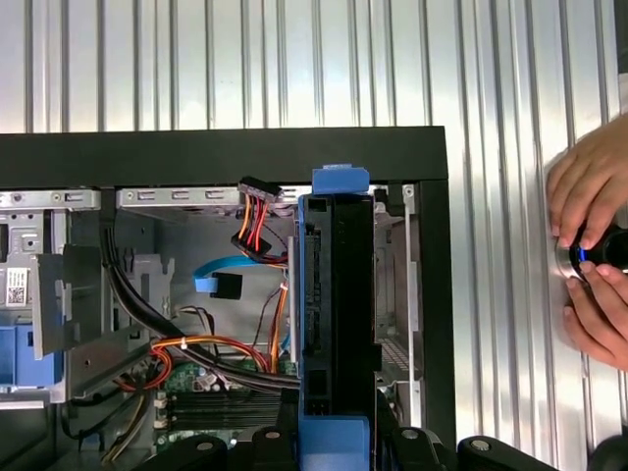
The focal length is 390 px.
<question>Report the depth value at the point at (88, 264). Answer in inches. Leave out the unit.</question>
<answer>11.1</answer>
<question>What is the depth value of the point at (444, 439) in inches? Leave out the unit.</question>
<answer>9.5</answer>
<question>Need the farther of the point at (446, 99) and the point at (601, 170) from the camera.</question>
<answer>point at (446, 99)</answer>
<question>What's the camera's distance to the point at (556, 78) in inches? Leave out the unit.</question>
<answer>17.0</answer>
<question>What's the depth to the point at (479, 309) in inches? Leave out the unit.</question>
<answer>16.6</answer>
